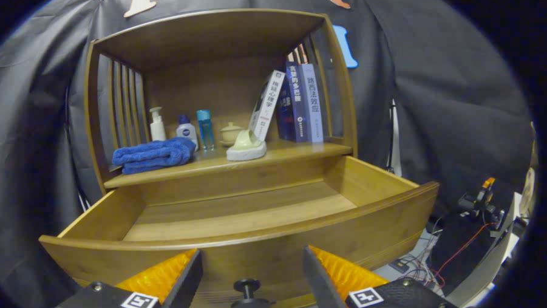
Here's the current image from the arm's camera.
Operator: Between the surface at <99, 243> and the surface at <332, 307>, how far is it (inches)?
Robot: about 7.6 inches
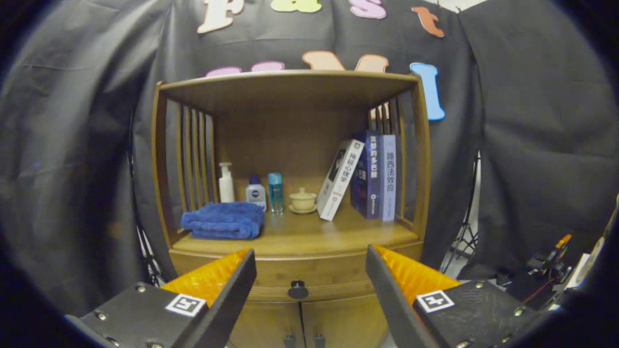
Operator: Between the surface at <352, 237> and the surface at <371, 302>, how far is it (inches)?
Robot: about 7.2 inches
